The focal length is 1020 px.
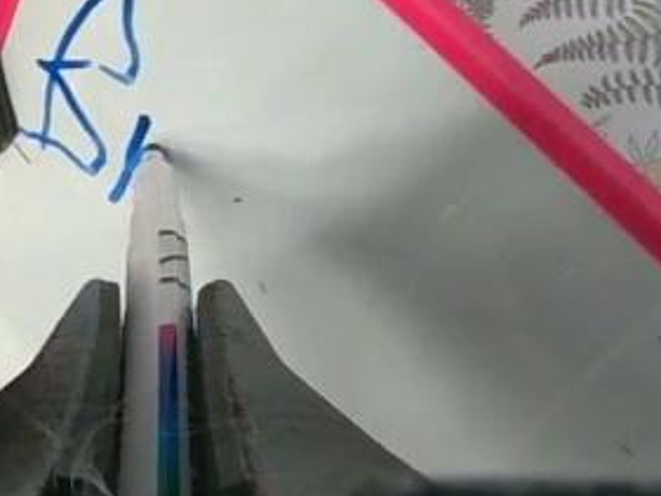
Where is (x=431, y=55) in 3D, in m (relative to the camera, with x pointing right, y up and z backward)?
(0.015, 0.029, -0.157)

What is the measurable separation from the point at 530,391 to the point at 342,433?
0.085 m

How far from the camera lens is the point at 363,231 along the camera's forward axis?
179 millimetres

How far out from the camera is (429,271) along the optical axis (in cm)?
17.4

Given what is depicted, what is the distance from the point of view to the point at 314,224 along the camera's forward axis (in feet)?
0.607

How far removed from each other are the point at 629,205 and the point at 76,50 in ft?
0.372

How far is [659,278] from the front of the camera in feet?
0.495

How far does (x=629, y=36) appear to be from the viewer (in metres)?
0.402

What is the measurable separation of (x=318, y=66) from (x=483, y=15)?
24.9cm

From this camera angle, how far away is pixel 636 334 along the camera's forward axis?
0.157m

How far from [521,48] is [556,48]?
0.042 ft

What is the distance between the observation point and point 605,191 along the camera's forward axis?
0.489 ft

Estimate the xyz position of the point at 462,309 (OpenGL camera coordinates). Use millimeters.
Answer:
(21, -10, -173)

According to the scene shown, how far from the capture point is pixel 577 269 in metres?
0.158

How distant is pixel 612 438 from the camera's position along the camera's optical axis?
0.548 feet

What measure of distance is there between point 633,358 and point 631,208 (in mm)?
25

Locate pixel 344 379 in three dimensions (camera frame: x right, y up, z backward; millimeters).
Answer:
(2, -24, -195)
